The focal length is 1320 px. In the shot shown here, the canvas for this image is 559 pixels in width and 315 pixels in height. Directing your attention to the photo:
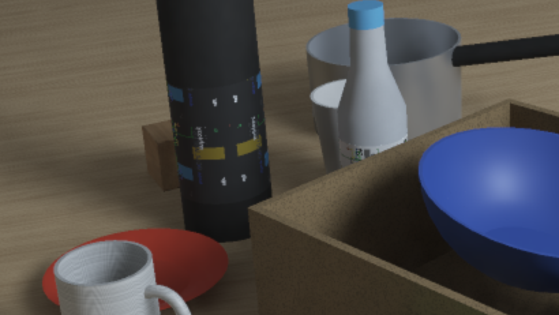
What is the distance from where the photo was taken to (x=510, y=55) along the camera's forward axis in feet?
4.542

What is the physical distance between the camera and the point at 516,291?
110.8 centimetres

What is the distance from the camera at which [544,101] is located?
1.512 metres

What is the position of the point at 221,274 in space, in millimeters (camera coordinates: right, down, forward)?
(-50, 102, 1146)

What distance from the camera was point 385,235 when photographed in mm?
1124

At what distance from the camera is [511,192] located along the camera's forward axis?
109.3 centimetres

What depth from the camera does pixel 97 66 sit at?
177.9cm

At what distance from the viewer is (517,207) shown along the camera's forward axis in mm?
1089

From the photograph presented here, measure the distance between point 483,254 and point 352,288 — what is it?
9.7 cm

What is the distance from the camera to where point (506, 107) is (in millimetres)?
1184

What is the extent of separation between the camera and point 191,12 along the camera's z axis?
1.162m

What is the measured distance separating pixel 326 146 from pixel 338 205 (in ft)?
0.690

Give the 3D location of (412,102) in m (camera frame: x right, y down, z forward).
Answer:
(0.140, -0.057, 1.403)

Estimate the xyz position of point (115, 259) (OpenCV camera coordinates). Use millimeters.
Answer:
(-130, 81, 1042)
